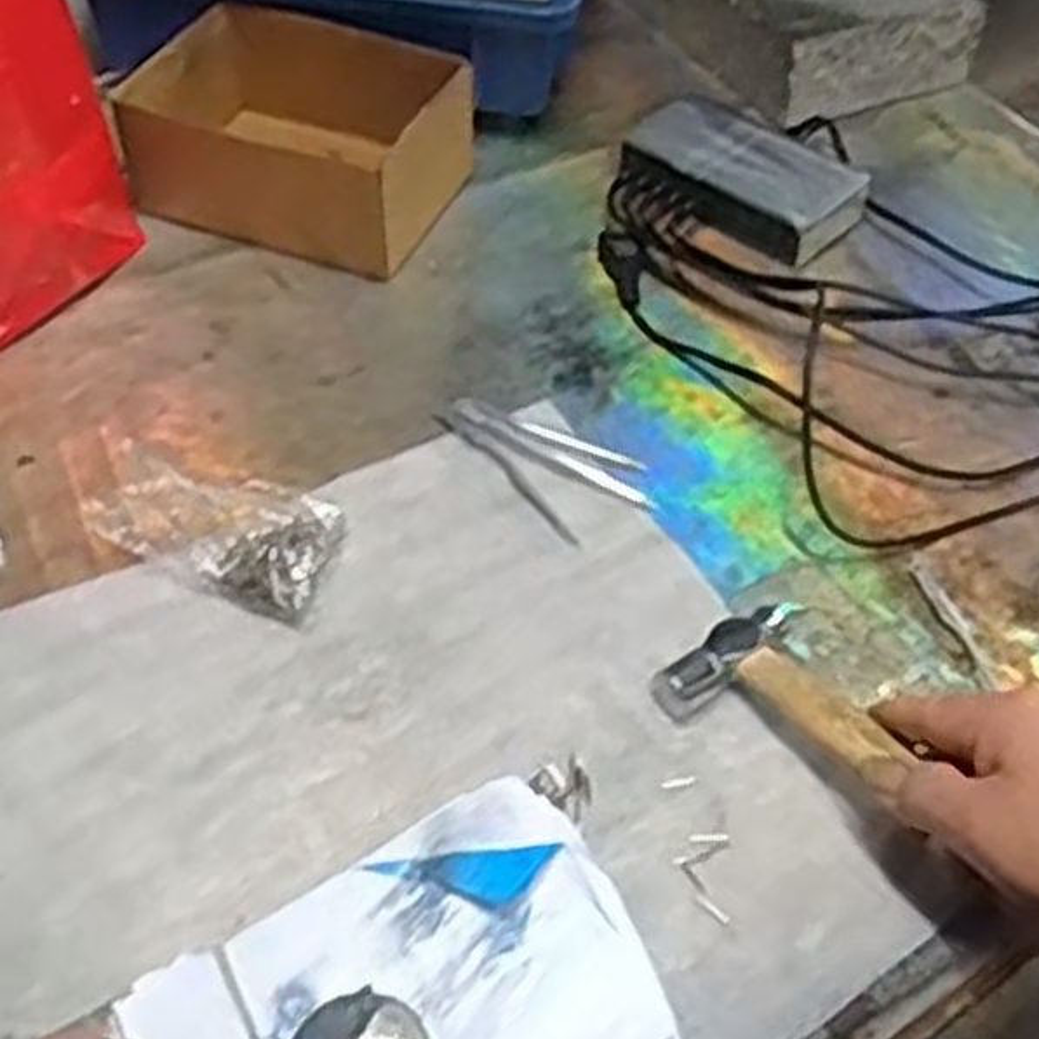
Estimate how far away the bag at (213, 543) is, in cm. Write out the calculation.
Opposite edges: (86, 498), (321, 581)
True span ~ 10.3 cm
Span in the image = sqrt((321 - 86)**2 + (581 - 498)**2) = 249 px
Focal length ~ 1340 px
Depth = focal length * true span / span in the image = 1340 * 10.3 / 249 = 55.4 cm
